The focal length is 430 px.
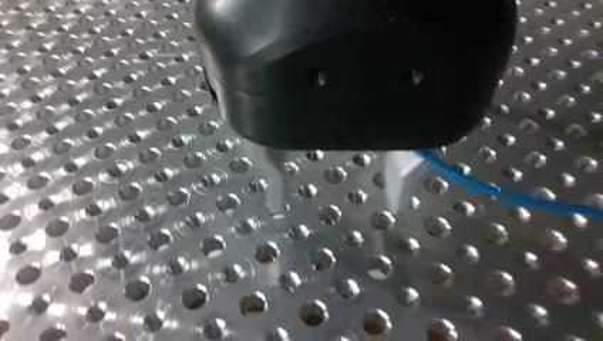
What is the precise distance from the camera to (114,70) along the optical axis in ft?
0.740

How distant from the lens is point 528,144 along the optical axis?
0.186m

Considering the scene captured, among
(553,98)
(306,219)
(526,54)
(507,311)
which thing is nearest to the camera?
(507,311)

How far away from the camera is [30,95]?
0.704 ft

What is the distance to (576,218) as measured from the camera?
0.162 metres

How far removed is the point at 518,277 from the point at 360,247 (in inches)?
2.13

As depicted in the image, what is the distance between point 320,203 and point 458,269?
0.182 feet

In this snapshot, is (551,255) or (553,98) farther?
(553,98)

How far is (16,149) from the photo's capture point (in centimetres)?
19.2

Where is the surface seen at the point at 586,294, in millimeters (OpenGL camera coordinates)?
(93, -37, -144)

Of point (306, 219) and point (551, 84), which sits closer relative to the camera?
point (306, 219)

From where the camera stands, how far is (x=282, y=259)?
0.508 feet

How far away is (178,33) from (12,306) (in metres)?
0.164

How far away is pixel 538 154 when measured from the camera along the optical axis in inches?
7.19

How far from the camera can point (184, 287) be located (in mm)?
149

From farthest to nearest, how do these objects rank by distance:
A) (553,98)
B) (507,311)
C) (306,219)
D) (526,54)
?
(526,54)
(553,98)
(306,219)
(507,311)

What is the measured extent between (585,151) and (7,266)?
23.1 centimetres

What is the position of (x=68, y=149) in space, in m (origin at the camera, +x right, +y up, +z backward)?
(-0.105, 0.015, -0.191)

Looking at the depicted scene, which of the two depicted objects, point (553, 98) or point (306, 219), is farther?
point (553, 98)

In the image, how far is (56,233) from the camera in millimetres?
164

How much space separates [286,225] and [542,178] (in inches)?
4.12

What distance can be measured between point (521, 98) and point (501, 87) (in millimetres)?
11

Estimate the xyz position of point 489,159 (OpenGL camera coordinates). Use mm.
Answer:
(77, 10, -181)
